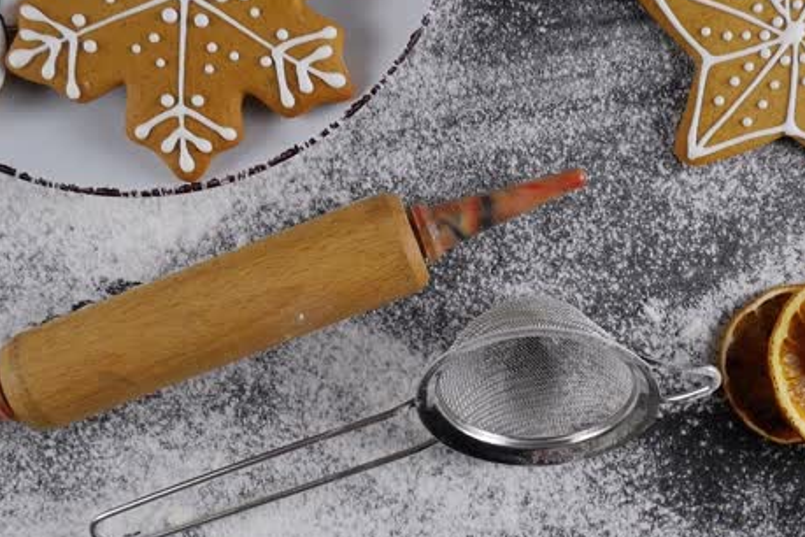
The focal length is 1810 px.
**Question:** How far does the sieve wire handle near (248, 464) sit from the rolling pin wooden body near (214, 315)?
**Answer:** Around 5.4 cm, point to point.

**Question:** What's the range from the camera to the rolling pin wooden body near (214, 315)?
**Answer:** 56.8 cm or so.

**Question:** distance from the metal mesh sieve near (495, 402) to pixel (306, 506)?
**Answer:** Approximately 7.6 cm.

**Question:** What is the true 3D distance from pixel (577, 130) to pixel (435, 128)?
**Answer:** My estimate is 4.9 cm.

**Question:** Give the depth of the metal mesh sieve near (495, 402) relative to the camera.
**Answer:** It's 60.6 cm away.

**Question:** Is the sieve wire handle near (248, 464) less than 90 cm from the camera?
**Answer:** yes

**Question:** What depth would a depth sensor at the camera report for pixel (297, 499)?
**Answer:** 62.1 cm or so.

